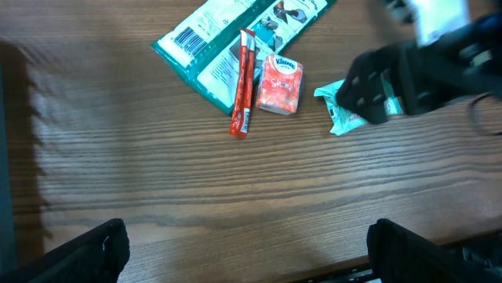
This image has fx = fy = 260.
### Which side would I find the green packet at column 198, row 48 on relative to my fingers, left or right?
Left.

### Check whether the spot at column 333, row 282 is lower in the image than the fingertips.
Yes.

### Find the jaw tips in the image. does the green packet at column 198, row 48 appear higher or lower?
Higher.

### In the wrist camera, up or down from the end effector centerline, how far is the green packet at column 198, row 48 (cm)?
3.4 cm up.

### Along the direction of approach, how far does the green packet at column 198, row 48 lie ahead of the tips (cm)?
About 29.5 cm.

